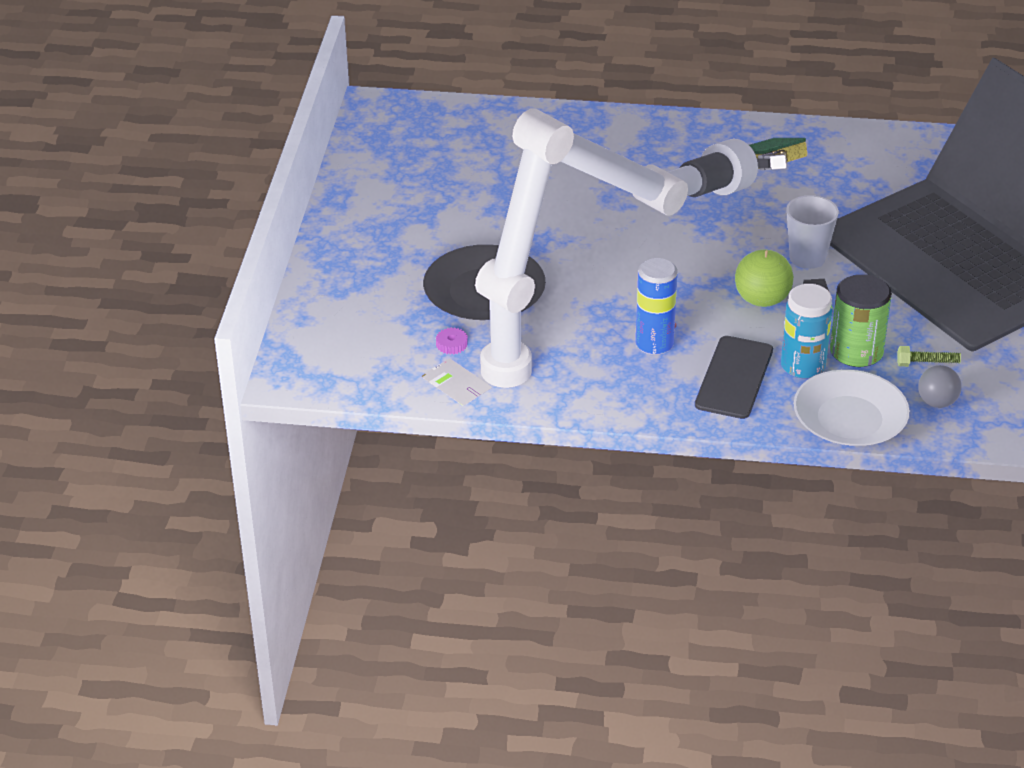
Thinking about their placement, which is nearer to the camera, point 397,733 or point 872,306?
point 872,306

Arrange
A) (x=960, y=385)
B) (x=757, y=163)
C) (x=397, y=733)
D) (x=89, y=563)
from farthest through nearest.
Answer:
(x=89, y=563), (x=397, y=733), (x=757, y=163), (x=960, y=385)

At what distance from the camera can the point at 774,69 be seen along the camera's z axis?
468.9 centimetres

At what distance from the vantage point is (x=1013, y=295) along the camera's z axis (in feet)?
9.911

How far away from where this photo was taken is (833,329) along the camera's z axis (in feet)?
9.570

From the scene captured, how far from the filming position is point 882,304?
2.858 meters

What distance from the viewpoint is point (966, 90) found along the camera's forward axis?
4.620 m

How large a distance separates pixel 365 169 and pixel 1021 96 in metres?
0.989

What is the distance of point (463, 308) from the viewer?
9.910 ft

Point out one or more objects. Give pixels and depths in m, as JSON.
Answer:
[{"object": "jar", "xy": [806, 331], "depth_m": 2.848}, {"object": "cup", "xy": [810, 229], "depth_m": 3.034}]

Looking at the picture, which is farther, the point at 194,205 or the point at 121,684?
the point at 194,205

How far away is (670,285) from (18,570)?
1315mm

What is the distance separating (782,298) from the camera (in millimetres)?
2999

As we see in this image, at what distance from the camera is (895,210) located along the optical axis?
317.6 cm

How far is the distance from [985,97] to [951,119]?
138.9 centimetres

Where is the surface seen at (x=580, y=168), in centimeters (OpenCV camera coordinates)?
(9.0, -28.3, 280.5)

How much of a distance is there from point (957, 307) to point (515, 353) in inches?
25.07

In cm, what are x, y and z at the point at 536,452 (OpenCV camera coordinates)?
(4.3, 12.1, 376.1)
